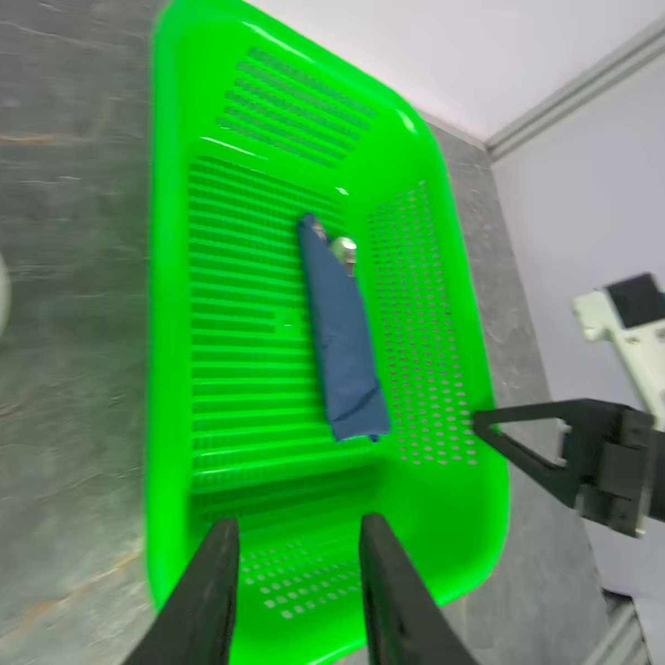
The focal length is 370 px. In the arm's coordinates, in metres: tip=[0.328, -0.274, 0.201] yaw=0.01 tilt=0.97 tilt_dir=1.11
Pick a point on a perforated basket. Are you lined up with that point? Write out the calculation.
Perforated basket: pixel (284, 137)
Going straight down, the gripper lands at: (177, 517)
Gap right in the image: about 0.084 m
Gap up in the image: about 0.286 m
Image right, in the arm's axes = (cos(yaw), sin(yaw)) = (cos(0.01), sin(0.01)) = (1.000, 0.010)
Image up, in the arm's axes = (-sin(yaw), cos(yaw)) = (-0.010, 1.000)
Move = gap right * image right + gap up * image up = 0.084 * (1.000, 0.010) + 0.286 * (-0.010, 1.000) = (0.081, 0.287) m
Goal = tip + move = (0.328, -0.274) + (0.081, 0.287) = (0.409, 0.013) m
Length of the move = sqrt(0.081^2 + 0.287^2) = 0.298 m
Lined up (within 0.02 m)? 0.298 >= 0.02, so no
